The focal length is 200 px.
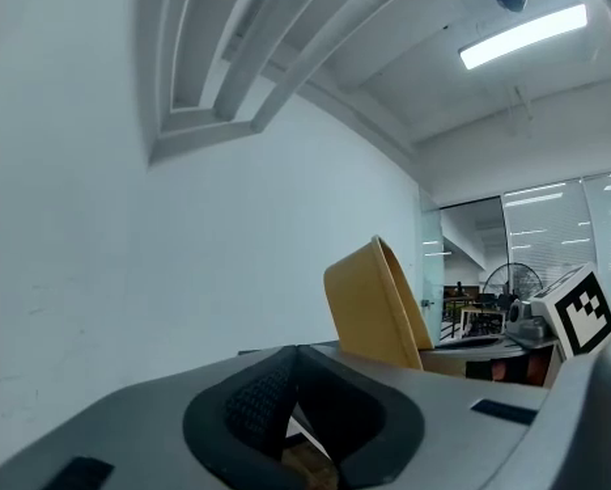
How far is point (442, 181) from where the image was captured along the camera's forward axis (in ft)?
10.23

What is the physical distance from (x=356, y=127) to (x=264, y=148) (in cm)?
156.7

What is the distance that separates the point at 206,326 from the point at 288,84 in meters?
1.38

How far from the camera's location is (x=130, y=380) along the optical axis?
2.189 feet

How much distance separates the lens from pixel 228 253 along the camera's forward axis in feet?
3.54

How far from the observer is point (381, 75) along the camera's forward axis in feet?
7.66

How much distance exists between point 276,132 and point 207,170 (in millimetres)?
636

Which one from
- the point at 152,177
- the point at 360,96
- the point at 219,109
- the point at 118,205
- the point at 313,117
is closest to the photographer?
the point at 118,205

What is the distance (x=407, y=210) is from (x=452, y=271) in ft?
16.26

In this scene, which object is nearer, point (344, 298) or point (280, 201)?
point (344, 298)

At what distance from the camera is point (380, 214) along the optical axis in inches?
79.23

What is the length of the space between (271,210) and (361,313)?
1.22 meters

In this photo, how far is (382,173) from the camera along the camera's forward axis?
217.3 cm

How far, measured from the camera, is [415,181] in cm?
273.8

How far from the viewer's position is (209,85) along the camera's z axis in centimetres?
110.2

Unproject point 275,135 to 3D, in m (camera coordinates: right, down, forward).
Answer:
(-0.219, -0.824, 1.368)

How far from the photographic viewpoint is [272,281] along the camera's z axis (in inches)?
48.04

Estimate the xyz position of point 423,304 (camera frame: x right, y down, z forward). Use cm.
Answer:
(156.1, 77.5, 234.3)

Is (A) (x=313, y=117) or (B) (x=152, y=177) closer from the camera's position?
(B) (x=152, y=177)

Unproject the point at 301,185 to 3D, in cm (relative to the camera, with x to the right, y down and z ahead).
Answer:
(-2.8, -44.9, 145.0)

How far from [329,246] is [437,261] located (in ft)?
7.32

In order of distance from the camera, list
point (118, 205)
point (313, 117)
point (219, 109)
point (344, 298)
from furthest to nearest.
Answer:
point (313, 117) > point (219, 109) > point (118, 205) > point (344, 298)

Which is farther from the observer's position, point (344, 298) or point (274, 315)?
point (274, 315)
